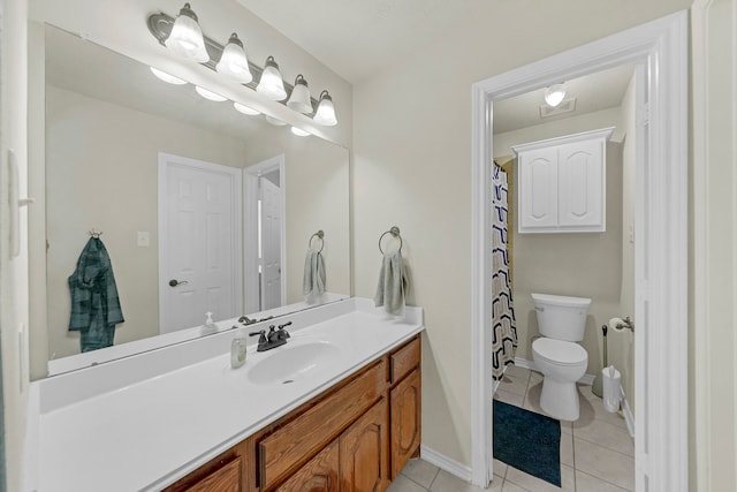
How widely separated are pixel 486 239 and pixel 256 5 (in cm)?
159

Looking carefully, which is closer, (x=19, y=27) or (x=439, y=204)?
(x=19, y=27)

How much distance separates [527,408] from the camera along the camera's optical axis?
83.6 inches

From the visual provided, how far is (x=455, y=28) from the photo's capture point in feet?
4.96

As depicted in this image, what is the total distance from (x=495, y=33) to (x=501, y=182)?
1.36 meters

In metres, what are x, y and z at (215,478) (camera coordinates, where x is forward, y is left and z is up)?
(0.69, 0.38, -0.57)

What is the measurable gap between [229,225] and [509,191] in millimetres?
2607

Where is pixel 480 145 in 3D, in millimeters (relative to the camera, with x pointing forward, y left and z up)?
(1424, -569, 508)

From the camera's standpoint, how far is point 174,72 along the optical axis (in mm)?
1118

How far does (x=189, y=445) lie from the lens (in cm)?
68

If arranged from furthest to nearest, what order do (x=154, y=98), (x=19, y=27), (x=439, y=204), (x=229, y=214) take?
(x=439, y=204), (x=229, y=214), (x=154, y=98), (x=19, y=27)

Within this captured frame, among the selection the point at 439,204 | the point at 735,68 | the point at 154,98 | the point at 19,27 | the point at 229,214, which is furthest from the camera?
the point at 439,204

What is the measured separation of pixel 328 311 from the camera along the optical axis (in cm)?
176

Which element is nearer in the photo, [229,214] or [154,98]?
[154,98]

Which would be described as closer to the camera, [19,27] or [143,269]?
[19,27]

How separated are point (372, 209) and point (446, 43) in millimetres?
1013

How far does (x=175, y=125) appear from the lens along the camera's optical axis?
116 cm

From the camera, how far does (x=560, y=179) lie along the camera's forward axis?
243 cm

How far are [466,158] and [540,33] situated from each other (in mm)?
603

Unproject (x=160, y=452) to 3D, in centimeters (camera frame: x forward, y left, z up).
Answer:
(65, 48, -48)

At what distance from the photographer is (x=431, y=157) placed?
1606 millimetres

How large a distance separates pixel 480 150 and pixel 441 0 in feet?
2.41

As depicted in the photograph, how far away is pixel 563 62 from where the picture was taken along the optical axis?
122cm
